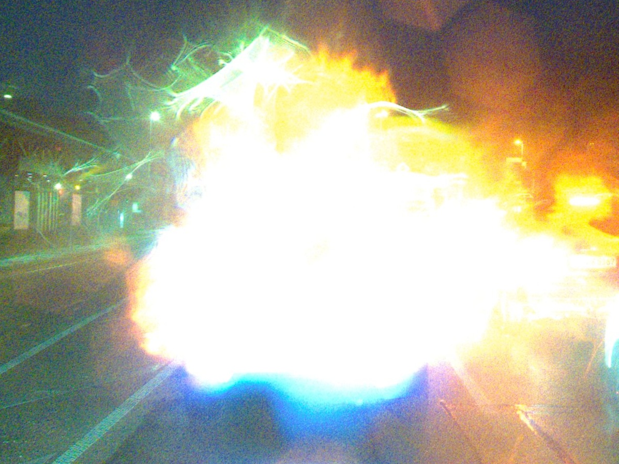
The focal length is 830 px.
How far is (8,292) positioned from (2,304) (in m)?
1.97

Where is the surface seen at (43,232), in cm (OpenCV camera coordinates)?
(-1007, 1, 3240)

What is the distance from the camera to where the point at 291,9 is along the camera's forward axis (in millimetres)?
5542

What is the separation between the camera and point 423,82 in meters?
49.1

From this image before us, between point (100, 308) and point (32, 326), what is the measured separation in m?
2.03

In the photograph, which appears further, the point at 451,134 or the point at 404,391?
the point at 451,134

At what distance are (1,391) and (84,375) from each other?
83cm

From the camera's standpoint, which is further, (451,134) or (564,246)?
(451,134)

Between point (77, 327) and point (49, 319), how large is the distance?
1052 millimetres

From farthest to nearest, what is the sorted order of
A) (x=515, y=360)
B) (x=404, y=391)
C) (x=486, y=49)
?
(x=486, y=49) → (x=515, y=360) → (x=404, y=391)

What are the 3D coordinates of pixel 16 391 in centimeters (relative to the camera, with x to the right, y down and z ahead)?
(-246, 128, 724)

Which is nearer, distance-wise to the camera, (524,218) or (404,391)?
(404,391)

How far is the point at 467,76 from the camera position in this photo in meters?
48.7

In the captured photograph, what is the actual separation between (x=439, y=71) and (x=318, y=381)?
45.1 metres

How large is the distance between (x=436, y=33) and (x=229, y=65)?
1092 inches

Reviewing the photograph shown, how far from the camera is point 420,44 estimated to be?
4875 centimetres

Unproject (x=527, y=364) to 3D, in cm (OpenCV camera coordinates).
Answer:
(224, 130, 851)

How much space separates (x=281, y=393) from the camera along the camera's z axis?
5532 millimetres

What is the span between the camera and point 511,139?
4697cm

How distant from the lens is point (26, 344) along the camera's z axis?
958 centimetres

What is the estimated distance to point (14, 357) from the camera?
8.65m

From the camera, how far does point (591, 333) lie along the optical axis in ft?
31.9

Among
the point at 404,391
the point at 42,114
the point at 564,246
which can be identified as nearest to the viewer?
the point at 404,391
